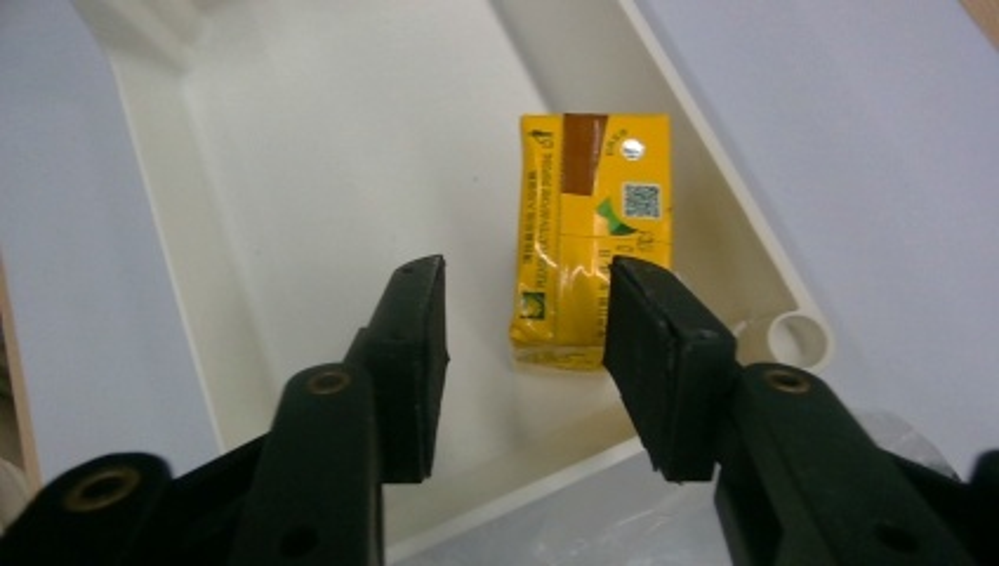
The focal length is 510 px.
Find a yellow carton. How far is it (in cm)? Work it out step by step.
Location: (594, 185)
Edge pixels: (520, 237), (670, 245)
Size in pixels = sqrt((670 - 520)^2 + (245 - 237)^2) = 150 px
True size: about 3.7 cm
Distance from the camera = focal length * true size / size in pixels = 510 * 3.7 / 150 = 12.6 cm
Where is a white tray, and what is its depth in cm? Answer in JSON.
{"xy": [323, 112], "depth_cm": 26.3}
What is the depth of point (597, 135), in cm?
13.3
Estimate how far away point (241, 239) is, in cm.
24.9
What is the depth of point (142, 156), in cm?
23.3
